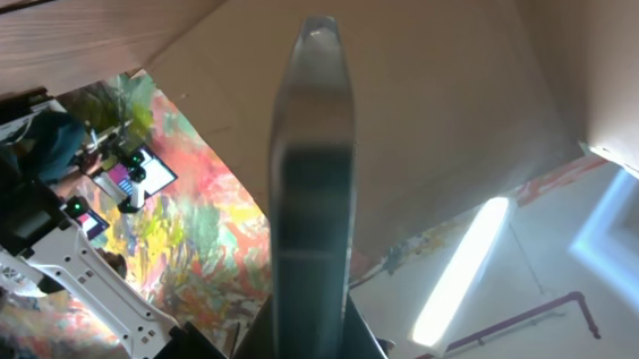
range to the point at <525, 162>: 0.9 m
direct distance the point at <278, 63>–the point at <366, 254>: 0.6 m
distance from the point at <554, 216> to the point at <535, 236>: 0.2 m
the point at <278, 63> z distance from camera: 0.8 m
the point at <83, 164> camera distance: 1.8 m
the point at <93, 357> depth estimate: 2.8 m
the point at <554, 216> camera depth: 2.8 m
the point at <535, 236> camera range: 2.8 m
